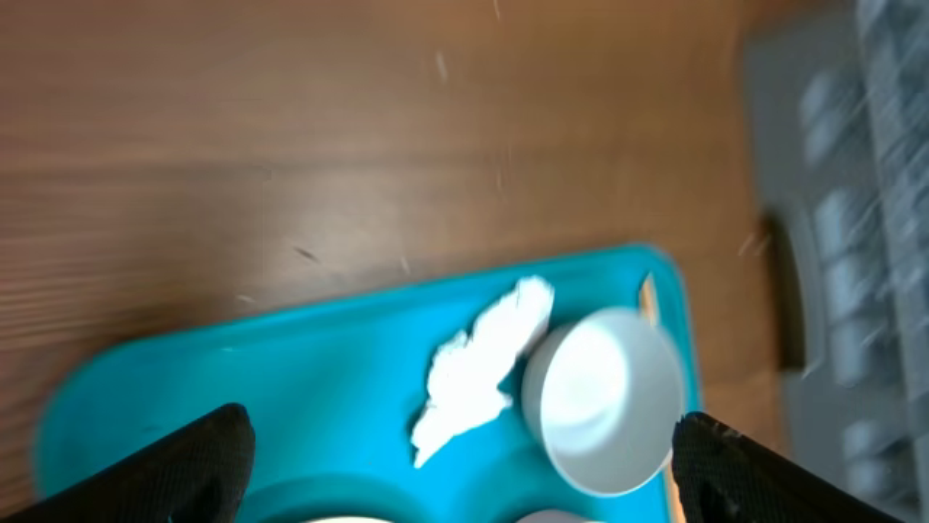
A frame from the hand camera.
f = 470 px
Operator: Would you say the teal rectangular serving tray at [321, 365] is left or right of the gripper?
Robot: Left.
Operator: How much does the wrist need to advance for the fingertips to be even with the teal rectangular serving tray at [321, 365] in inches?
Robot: 6.1 in.
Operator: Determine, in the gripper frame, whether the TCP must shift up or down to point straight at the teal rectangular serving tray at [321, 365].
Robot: Down.
